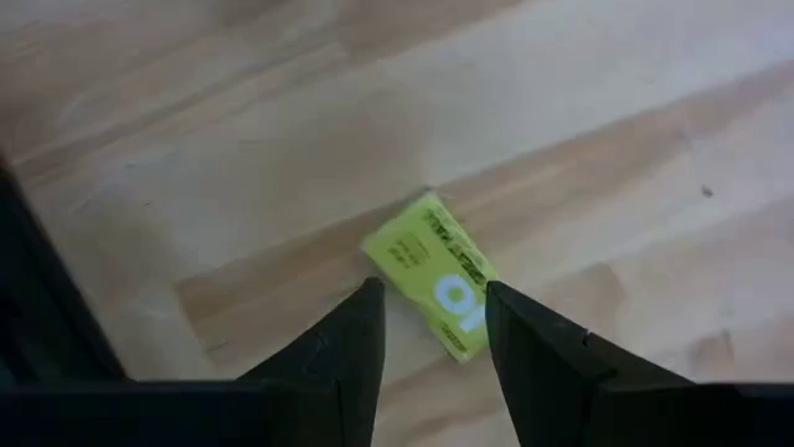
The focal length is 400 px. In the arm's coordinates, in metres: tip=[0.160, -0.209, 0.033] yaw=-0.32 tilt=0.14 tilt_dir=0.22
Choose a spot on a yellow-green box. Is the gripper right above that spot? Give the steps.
Yellow-green box: pixel (431, 273)
Spot straight below the gripper: (420, 258)
Offset right in the image ≈ 0.004 m
Offset up in the image ≈ -0.006 m
Image right, in the arm's axes = (cos(yaw), sin(yaw)) = (cos(-0.32), sin(-0.32)) = (0.949, -0.315)
Image up, in the arm's axes = (-sin(yaw), cos(yaw)) = (0.315, 0.949)
Move = offset right · image right + offset up · image up = 0.004 · (0.949, -0.315) + (-0.006) · (0.315, 0.949) = (0.002, -0.007) m
Goal = tip + move = (0.160, -0.209) + (0.002, -0.007) = (0.162, -0.216) m
Distance to move = √(0.002² + (-0.007)²) = 0.007 m
Lined up (within 0.02 m)? 0.007 < 0.02, so yes
